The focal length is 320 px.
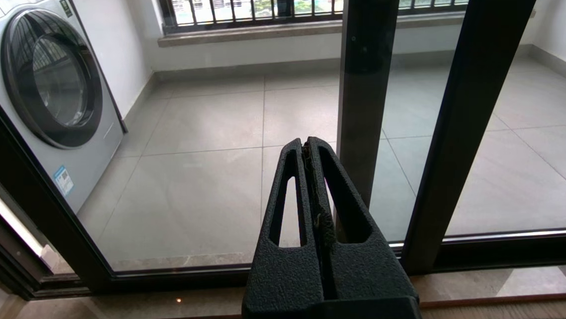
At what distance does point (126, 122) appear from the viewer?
1.818 metres

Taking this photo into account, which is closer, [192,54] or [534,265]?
[534,265]

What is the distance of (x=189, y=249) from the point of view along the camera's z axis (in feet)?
3.844

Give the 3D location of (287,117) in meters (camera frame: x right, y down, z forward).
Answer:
(0.025, -0.221, 1.710)

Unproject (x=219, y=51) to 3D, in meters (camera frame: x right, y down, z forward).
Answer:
(-0.427, -0.719, 2.124)

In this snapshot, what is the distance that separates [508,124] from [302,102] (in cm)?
101.6

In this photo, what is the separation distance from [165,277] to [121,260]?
273 mm

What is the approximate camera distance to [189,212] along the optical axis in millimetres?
1299

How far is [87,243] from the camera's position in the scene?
0.862 meters

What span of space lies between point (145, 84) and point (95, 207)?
1057mm

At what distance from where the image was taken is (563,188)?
123.2cm

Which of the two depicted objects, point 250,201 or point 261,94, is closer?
point 250,201

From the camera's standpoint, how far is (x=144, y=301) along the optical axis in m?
0.985

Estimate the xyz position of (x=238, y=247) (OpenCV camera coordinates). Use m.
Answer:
(-0.164, 0.320, 1.160)

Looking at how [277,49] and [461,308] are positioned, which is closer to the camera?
[461,308]

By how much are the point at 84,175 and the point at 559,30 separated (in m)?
2.552

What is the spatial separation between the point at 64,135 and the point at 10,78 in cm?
28.3

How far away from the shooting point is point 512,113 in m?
1.562

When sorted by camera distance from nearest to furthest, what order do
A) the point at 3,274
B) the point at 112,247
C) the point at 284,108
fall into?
the point at 3,274, the point at 112,247, the point at 284,108

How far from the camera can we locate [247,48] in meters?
2.091

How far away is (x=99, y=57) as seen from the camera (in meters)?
1.593

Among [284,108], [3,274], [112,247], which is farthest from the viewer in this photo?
[284,108]

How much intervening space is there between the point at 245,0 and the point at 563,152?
1964 millimetres
